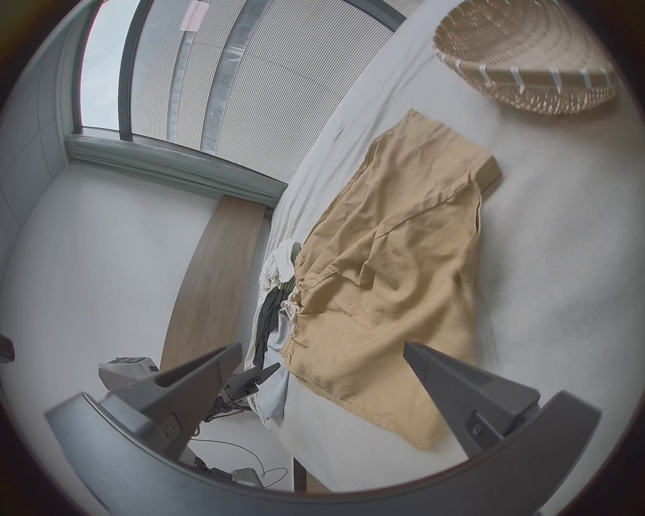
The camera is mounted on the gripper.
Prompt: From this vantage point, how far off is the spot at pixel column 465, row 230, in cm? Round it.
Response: 14 cm.

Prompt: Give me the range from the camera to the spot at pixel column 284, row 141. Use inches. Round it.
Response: 42 in.

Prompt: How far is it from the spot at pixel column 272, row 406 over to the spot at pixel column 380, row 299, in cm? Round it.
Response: 44 cm.

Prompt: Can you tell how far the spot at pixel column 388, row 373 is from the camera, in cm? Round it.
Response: 18 cm.

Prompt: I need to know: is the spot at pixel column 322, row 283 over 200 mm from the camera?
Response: Yes.

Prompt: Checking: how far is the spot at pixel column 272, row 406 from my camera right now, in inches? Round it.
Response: 15 in.

